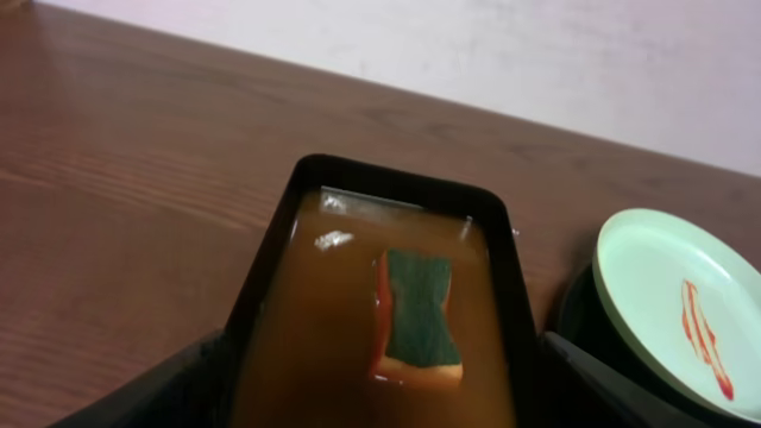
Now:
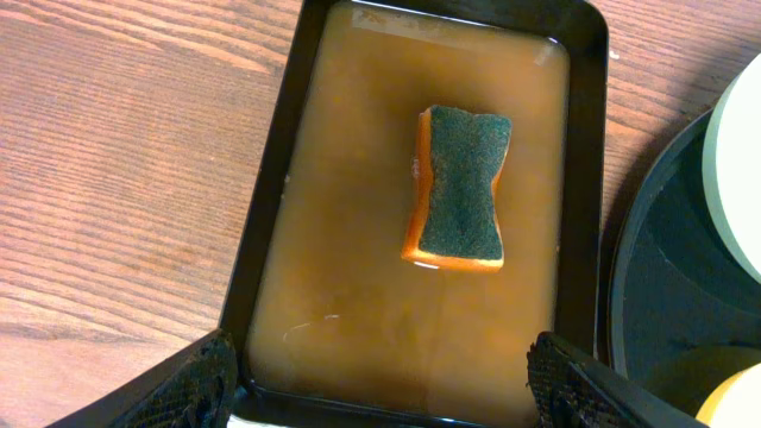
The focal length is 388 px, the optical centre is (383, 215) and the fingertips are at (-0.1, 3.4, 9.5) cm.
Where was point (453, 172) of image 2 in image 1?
[409, 297]
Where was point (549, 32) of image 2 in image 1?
[468, 213]
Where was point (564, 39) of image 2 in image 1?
[479, 218]
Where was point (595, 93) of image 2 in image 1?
[507, 247]
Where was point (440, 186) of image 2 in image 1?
[399, 306]
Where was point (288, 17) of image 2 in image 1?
[270, 197]
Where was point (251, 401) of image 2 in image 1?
out of view
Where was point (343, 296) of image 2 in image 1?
[312, 415]
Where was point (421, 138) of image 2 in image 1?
[380, 273]
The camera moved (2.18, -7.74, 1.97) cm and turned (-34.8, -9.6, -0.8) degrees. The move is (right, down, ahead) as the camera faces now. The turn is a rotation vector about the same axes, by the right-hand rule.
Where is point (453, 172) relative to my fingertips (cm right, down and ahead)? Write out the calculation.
Same point in image 1: (409, 297)
Lens distortion: small
With the camera's turn undone = (409, 297) rotated by (34.8, 9.6, 0.8) degrees = (482, 51)
Disparity in y = 51 - 172 = -121 px
Pixels from centre = 51 - 215 = -164 px
Depth = (focal length · move down - pixels from centre · move ahead) / disparity = (388 · (-7.74) - (-164) · 1.97) / (-121) = (-3003.12 - (-323.08)) / (-121) = -2680.04 / (-121) = 22.1 cm
Right of the camera = (x - centre x) · depth / focal length = (453 - 383) · 22.1 / 388 = 4.0 cm
Down from the camera = (y - centre y) · depth / focal length = (172 - 215) · 22.1 / 388 = -2.4 cm
From the fingertips = (right, down, depth) - fingertips = (4.0, -2.4, 22.1) - (-0.1, 3.4, 9.5) = (4.1, -5.8, 12.6) cm
Between the fingers? no
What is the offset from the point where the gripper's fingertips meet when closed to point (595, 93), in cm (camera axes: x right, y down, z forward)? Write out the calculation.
Same point in image 1: (507, 247)
Lens distortion: small
With the camera's turn undone = (507, 247) rotated by (34.8, 9.6, 0.8) degrees = (614, -16)
Disparity in y = -16 - 93 = -109 px
Pixels from centre = -16 - 215 = -231 px
Depth = (focal length · move down - pixels from centre · move ahead) / disparity = (388 · (-7.74) - (-231) · 1.97) / (-109) = (-3003.12 - (-455.07)) / (-109) = -2548.05 / (-109) = 23.4 cm
Right of the camera ≈ 13.0 cm
Down from the camera ≈ -7.4 cm
From the fingertips = (right, down, depth) - fingertips = (13.0, -7.4, 23.4) - (-0.1, 3.4, 9.5) = (13.1, -10.8, 13.9) cm
Between the fingers? no
